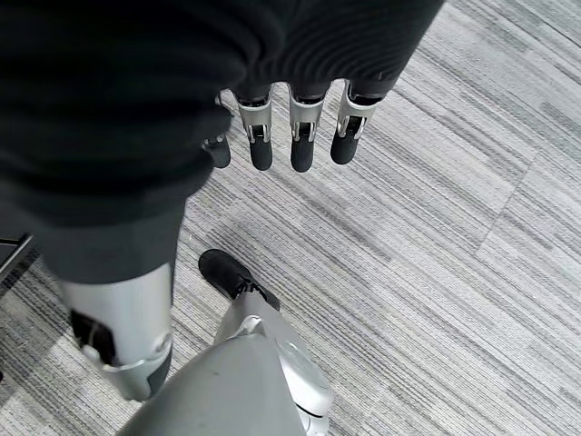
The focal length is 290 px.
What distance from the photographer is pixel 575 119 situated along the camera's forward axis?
642mm

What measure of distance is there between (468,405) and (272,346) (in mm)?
526

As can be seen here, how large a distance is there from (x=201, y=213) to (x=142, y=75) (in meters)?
0.553

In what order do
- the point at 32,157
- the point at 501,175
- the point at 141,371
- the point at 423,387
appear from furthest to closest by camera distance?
1. the point at 501,175
2. the point at 423,387
3. the point at 141,371
4. the point at 32,157

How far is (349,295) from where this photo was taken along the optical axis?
0.561 m

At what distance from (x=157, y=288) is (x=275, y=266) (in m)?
0.502

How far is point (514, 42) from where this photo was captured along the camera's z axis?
66.7cm

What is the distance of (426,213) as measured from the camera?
23.15 inches

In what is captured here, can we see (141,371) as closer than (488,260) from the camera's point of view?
Yes

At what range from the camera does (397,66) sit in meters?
0.088

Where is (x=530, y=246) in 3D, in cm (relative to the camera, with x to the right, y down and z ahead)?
(51.8, 2.8, 58.4)

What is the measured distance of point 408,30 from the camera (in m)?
0.072

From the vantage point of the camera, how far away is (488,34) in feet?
2.186

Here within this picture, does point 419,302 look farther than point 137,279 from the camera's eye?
Yes

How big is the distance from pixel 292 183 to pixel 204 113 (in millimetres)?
546

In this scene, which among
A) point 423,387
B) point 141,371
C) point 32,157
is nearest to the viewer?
point 32,157

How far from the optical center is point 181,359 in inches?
21.08

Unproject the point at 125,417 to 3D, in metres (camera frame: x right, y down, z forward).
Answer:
(-0.270, 0.328, 0.507)

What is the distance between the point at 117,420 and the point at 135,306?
59.7cm

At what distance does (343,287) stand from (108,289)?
538 mm

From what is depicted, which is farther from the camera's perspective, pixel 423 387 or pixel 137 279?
pixel 423 387

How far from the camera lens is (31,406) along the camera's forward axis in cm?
50.3

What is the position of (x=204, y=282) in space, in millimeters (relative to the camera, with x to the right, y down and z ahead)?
(-144, 97, 560)
